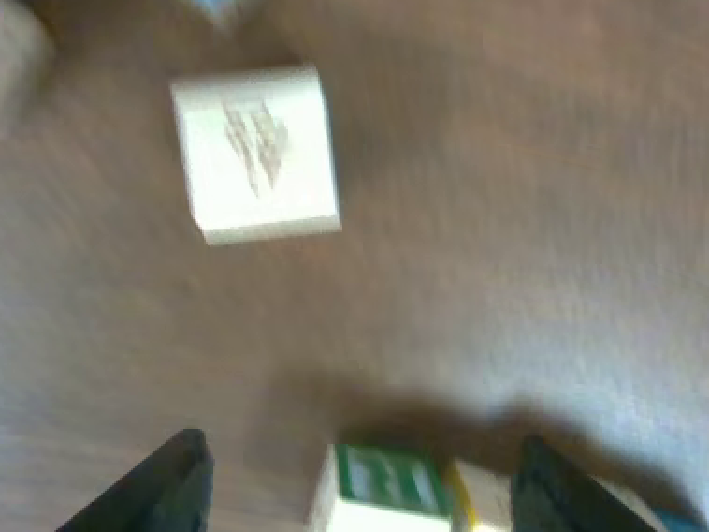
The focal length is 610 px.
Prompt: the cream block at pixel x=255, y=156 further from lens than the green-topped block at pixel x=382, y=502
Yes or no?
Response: no

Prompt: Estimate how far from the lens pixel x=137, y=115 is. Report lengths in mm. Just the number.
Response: 152

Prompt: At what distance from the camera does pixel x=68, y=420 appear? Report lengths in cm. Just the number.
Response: 16.9

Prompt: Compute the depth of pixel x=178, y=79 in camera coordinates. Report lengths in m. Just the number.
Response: 0.151

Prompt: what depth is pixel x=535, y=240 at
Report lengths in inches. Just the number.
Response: 6.6

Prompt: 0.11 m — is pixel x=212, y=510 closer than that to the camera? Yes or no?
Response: no

